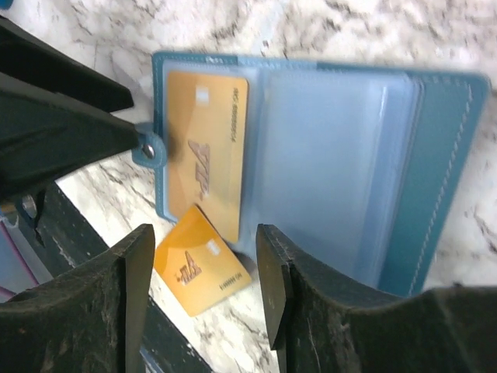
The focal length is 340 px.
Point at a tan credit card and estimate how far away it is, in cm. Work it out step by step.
Pixel: (206, 97)
Edge pixels: (199, 207), (207, 74)
Apparent size = √((207 - 199)² + (207 - 74)²) = 133 px
True size ≈ 7.2 cm
Distance = focal length · true size / apparent size = 340 · 7.2 / 133 = 18.4 cm
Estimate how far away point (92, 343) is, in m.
0.07
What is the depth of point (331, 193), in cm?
13.2
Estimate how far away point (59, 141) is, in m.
0.16
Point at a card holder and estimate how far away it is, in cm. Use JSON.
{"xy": [362, 130], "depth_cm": 11.9}
